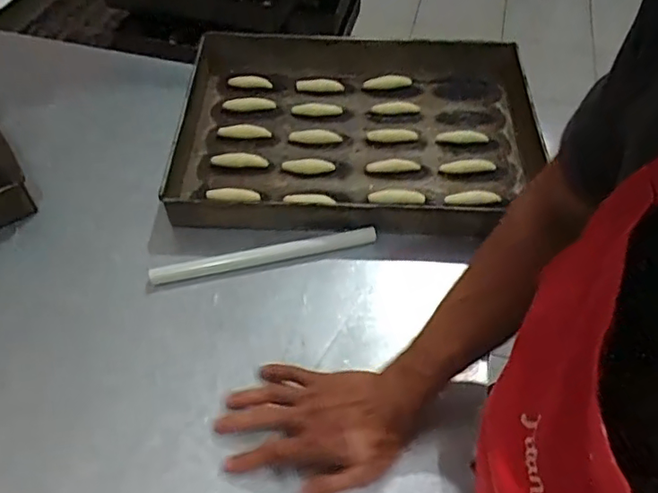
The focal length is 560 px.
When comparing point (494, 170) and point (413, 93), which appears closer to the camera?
point (494, 170)

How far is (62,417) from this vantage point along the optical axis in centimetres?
60.7

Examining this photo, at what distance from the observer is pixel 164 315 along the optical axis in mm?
670

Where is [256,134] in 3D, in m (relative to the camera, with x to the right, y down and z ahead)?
(-0.107, -0.165, 0.834)

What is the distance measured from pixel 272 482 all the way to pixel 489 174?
0.518m

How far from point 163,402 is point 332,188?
345 mm

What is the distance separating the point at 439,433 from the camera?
58.3 cm

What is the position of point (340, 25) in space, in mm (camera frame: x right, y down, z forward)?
(27, -533, 1362)

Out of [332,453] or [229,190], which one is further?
[229,190]

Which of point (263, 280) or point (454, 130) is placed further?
point (454, 130)

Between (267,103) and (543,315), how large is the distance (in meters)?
0.638

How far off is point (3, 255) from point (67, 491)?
315mm

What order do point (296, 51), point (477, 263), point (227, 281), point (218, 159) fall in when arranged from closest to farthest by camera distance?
point (477, 263) → point (227, 281) → point (218, 159) → point (296, 51)

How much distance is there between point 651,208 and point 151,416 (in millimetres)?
522

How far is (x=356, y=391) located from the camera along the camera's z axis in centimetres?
55.3

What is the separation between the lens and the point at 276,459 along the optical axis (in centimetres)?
54.9

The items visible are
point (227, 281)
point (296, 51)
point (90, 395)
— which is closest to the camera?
point (90, 395)

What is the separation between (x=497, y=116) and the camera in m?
0.885

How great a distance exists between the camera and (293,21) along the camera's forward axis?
3.805ft

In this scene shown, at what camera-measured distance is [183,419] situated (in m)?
0.595

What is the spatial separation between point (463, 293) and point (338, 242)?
0.226m

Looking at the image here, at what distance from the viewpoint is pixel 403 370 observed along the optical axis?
0.544 meters

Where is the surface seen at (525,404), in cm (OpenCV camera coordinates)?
(12.0, 9.7, 34.5)
